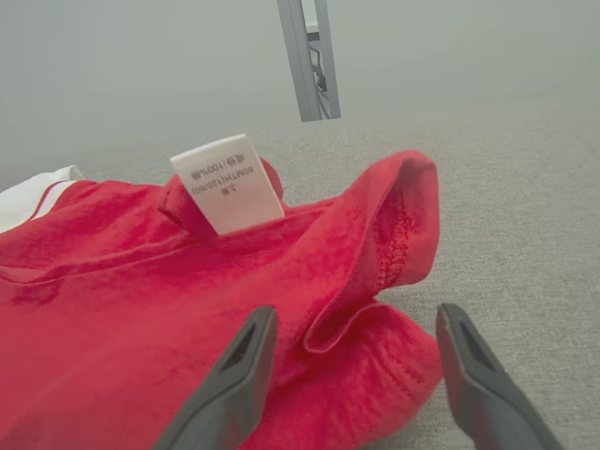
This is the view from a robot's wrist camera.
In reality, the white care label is 2.4cm wide.
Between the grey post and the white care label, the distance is 60.7cm.
